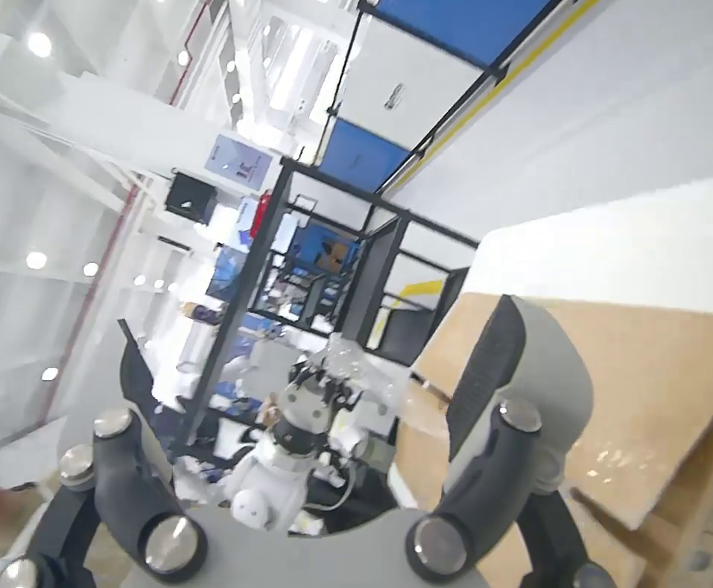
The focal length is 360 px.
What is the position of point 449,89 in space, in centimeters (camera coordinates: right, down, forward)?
(70.3, -153.9, 273.6)

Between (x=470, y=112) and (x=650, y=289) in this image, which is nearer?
(x=650, y=289)

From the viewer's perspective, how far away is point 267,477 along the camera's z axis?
46.9 centimetres

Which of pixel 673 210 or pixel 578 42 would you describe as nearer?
pixel 673 210

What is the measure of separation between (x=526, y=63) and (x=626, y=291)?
7.939 ft

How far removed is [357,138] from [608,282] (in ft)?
11.933

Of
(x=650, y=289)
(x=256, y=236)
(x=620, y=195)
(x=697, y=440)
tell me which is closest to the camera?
(x=697, y=440)

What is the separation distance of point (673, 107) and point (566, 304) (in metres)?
1.282

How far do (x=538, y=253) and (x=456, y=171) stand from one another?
2276 mm

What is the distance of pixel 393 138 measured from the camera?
11.654 ft

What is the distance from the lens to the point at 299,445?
18.02 inches

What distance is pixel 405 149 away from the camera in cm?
361.7

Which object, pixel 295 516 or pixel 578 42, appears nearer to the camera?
pixel 295 516

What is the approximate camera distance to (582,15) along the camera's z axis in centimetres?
179.1

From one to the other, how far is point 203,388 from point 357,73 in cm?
296.2

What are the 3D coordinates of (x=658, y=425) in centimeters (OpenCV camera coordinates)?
(16.1, 7.1, 20.1)

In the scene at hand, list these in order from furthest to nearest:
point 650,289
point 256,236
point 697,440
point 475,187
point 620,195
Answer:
point 475,187 > point 620,195 > point 256,236 > point 650,289 > point 697,440

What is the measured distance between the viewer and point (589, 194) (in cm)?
134.1

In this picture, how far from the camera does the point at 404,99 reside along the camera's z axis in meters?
3.003

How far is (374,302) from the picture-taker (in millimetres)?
961

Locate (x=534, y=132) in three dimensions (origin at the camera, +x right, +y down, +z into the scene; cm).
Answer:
(90.1, -80.8, 186.2)

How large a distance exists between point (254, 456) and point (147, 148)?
169.25 inches

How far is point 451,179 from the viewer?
2728mm
